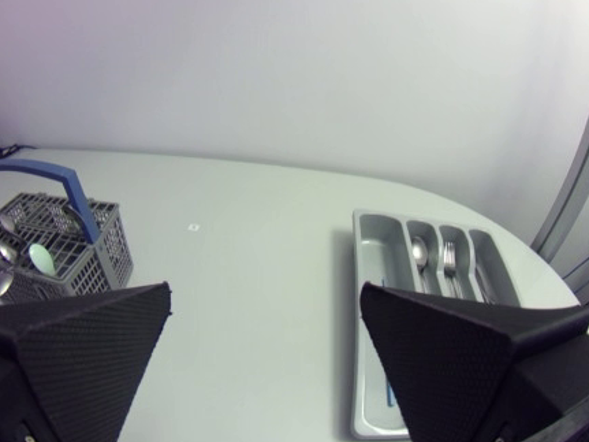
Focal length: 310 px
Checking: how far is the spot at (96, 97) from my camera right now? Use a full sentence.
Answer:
The distance from the camera to the spot at (96, 97) is 0.654m.
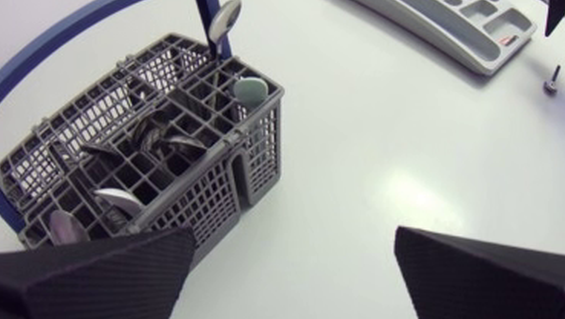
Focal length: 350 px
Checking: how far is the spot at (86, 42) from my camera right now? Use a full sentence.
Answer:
The distance from the camera to the spot at (86, 42) is 0.525m.
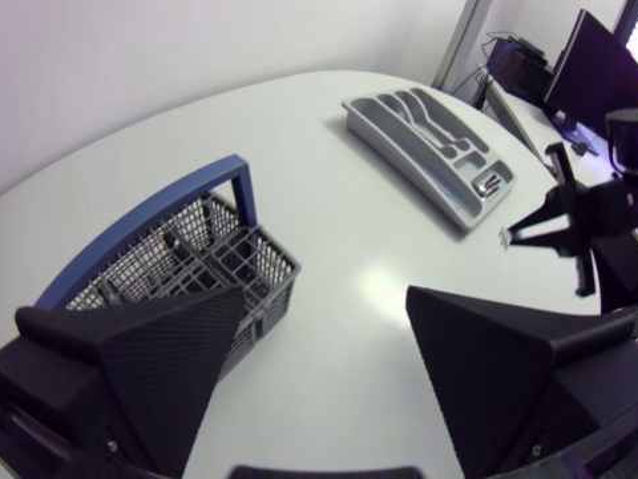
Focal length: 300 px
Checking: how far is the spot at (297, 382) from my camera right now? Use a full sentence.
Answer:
The distance from the camera to the spot at (297, 382) is 0.328m.
